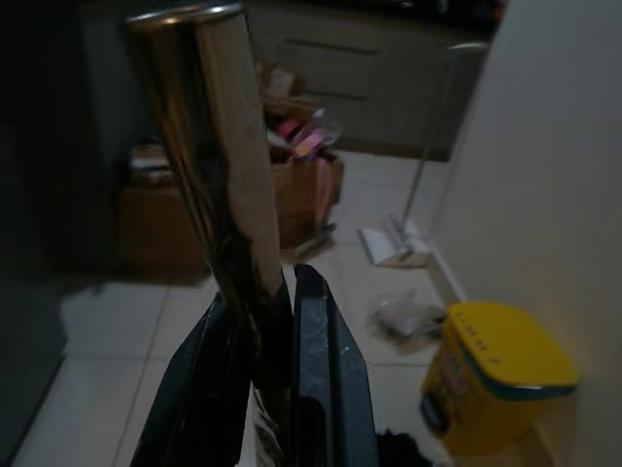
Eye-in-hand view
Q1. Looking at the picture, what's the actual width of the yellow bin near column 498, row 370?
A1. 32.5 centimeters.

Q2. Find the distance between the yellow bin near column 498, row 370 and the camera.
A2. 72.1 centimeters.

